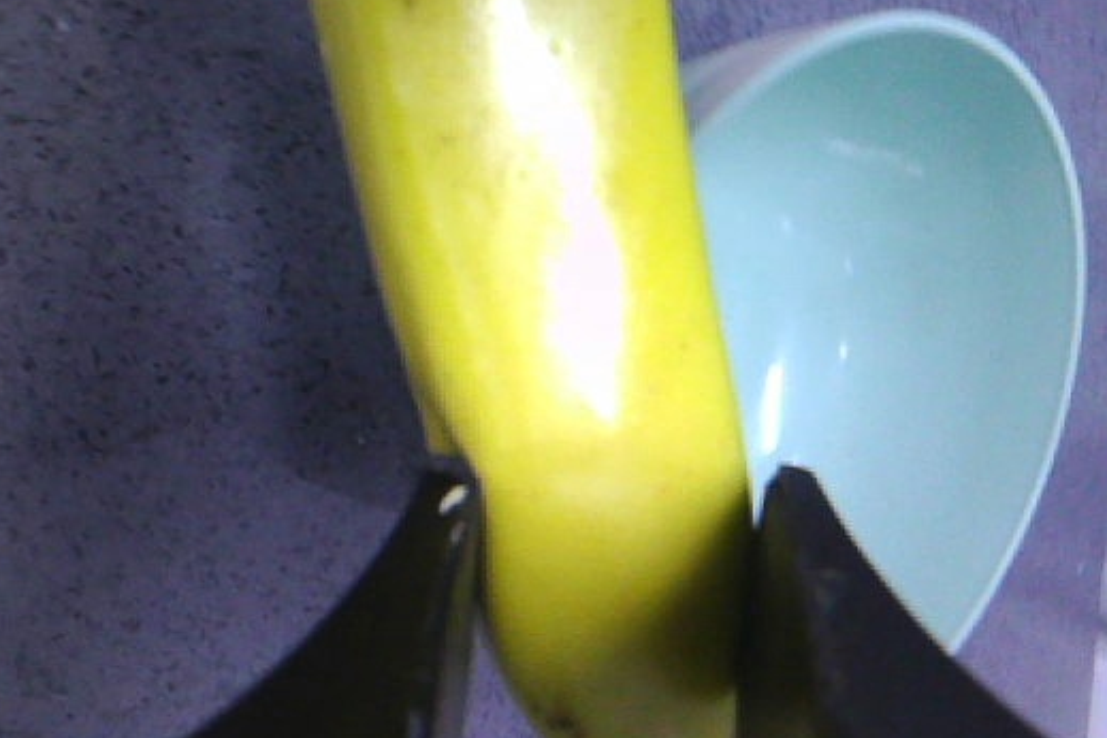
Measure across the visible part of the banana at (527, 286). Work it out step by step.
True size ~ 3.4 cm
Edges: (388, 309), (704, 258)
Apparent size = sqrt((704 - 388)**2 + (309 - 258)**2) = 320 px
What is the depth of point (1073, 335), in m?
0.315
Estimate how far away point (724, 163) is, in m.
0.315
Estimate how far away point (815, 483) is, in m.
0.105
